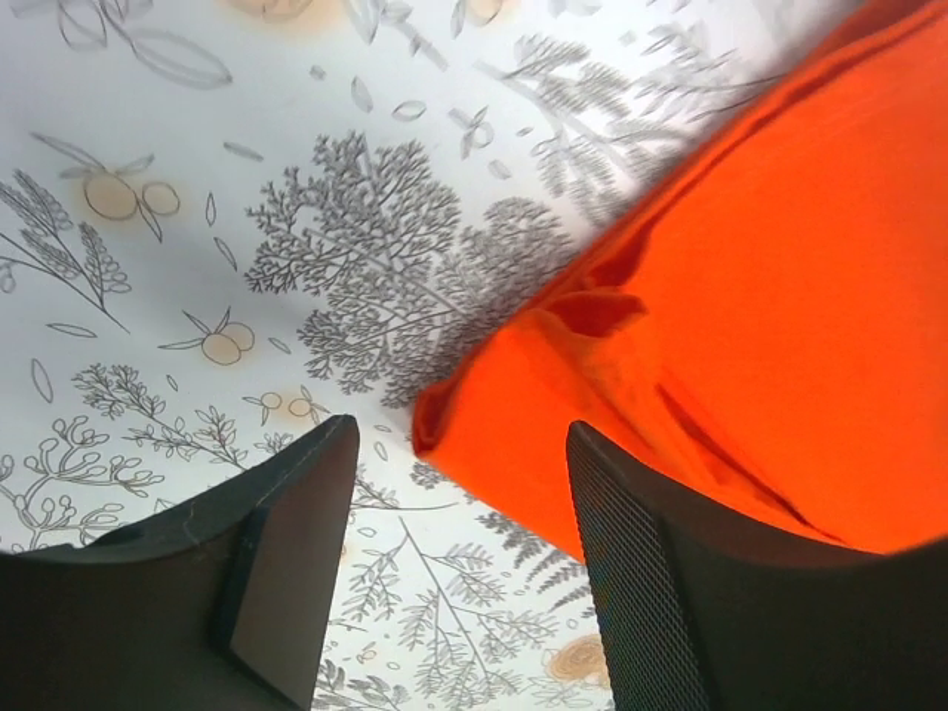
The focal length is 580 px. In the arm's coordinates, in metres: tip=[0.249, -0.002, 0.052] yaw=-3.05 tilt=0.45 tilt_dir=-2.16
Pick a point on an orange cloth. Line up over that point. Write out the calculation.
Orange cloth: at (748, 332)
Where the gripper would land: (421, 354)
Offset right in the image ≈ 0.119 m
Offset up in the image ≈ -0.006 m (measured parallel to the ground, though from here the point appears above the landing spot)
Image right, in the arm's axes = (cos(yaw), sin(yaw)) = (cos(-3.05), sin(-3.05)) = (-0.996, -0.091)
Image up, in the arm's axes = (-sin(yaw), cos(yaw)) = (0.091, -0.996)
Move = offset right × image right + offset up × image up = 0.119 × (-0.996, -0.091) + (-0.006) × (0.091, -0.996) = (-0.119, -0.005) m
Goal = tip + move = (0.249, -0.002) + (-0.119, -0.005) = (0.130, -0.007) m
Length of the move = √((-0.119)² + (-0.005)²) = 0.119 m
Lined up before moving (within 0.02 m)? 0.119 ≥ 0.02, so no
